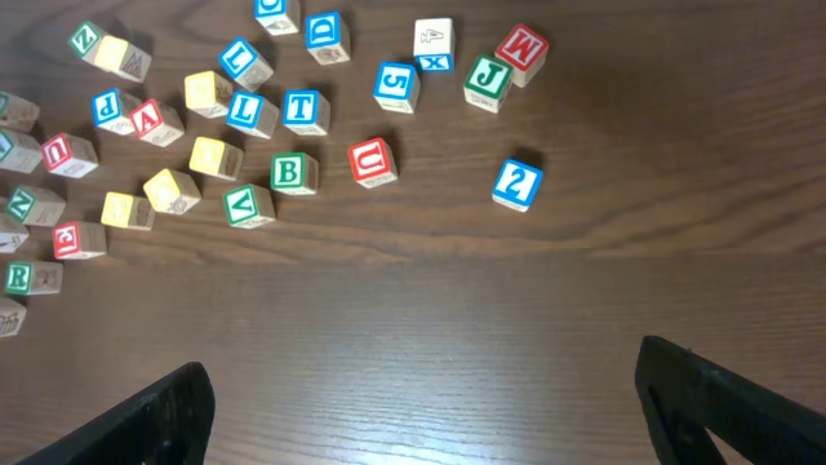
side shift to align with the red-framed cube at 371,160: Left 3.2 cm
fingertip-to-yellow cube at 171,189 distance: 35.8 cm
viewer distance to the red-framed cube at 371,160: 33.8 cm
